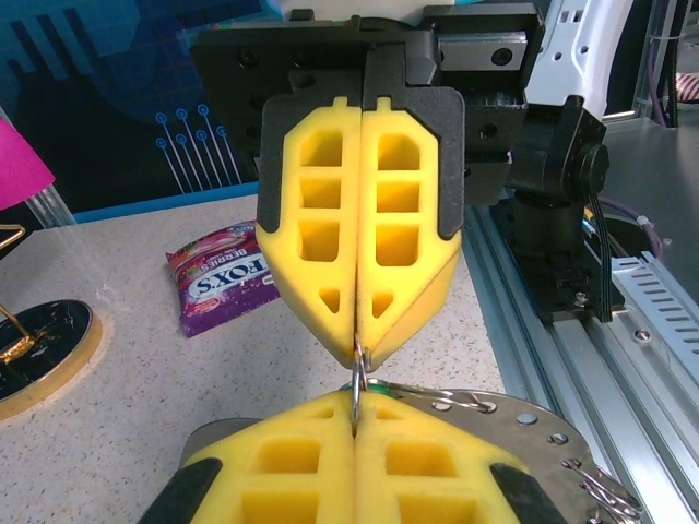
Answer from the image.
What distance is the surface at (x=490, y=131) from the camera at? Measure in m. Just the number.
0.144

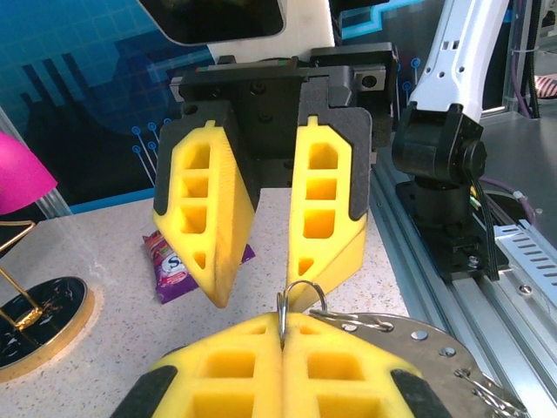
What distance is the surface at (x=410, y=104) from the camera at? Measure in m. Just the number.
0.363

